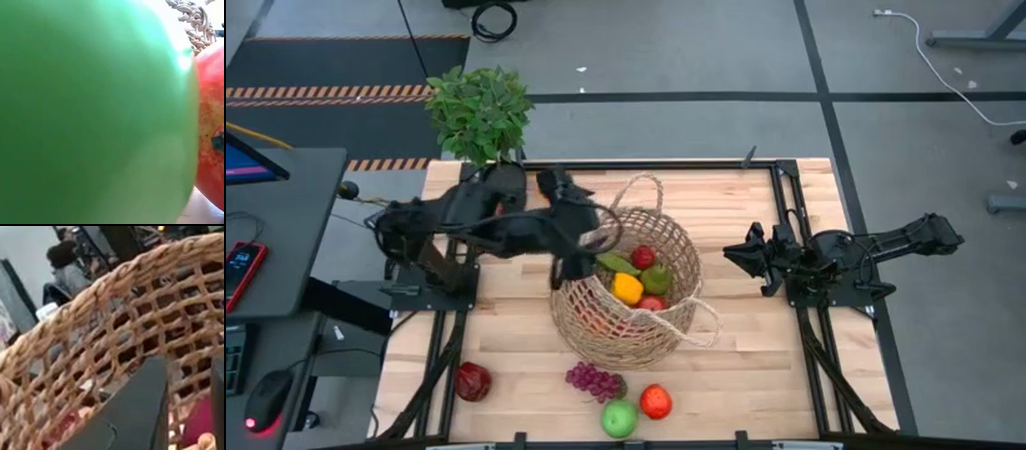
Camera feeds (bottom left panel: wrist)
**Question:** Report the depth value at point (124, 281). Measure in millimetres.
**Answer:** around 394 mm

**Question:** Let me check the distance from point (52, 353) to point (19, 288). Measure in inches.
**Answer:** around 198.8 in

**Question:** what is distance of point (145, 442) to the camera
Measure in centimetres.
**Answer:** around 6.6 cm

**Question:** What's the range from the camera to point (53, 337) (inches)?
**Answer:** around 14.5 in

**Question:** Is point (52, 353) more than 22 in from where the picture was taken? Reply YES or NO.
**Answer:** NO

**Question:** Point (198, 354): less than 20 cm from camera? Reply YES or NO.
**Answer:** NO

